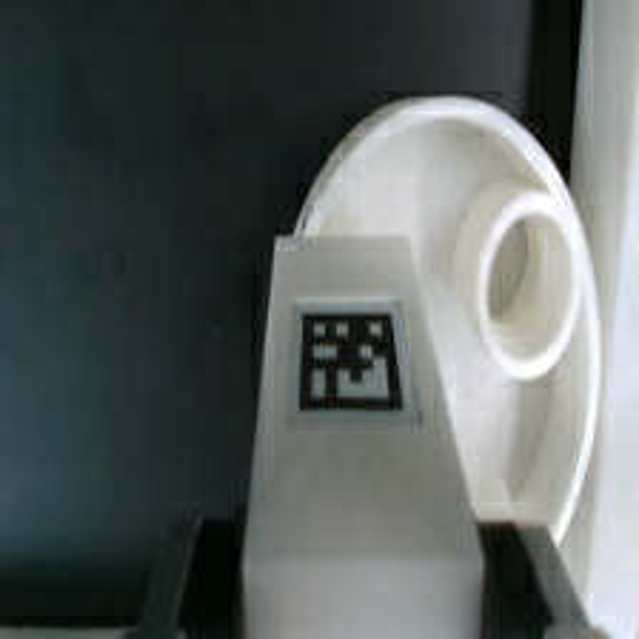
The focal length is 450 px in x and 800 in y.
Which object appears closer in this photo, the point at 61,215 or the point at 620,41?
the point at 620,41

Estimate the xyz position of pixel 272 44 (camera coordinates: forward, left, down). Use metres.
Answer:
(0.151, 0.017, -0.051)

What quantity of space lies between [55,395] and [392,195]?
12.7cm

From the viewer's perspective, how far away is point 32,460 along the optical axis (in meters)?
0.168

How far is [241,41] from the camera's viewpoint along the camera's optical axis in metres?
0.151

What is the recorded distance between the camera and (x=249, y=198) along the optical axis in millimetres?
158

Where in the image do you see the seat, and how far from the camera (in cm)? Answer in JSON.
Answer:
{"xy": [429, 172], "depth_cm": 14.8}

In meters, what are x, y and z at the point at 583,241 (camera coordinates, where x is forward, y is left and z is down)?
(0.132, -0.076, -0.012)

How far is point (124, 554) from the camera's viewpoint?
0.572ft

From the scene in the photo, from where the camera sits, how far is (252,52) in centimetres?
15.1

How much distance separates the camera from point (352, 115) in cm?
15.6

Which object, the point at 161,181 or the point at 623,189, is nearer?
the point at 623,189

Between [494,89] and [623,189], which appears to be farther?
[494,89]

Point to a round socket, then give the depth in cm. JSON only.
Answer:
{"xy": [532, 289], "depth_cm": 15.0}

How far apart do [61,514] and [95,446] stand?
0.069 feet

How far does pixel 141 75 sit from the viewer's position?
15.1 centimetres

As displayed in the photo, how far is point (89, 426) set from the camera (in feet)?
0.548

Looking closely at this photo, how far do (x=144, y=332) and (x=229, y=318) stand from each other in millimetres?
31

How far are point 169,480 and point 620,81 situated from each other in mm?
168
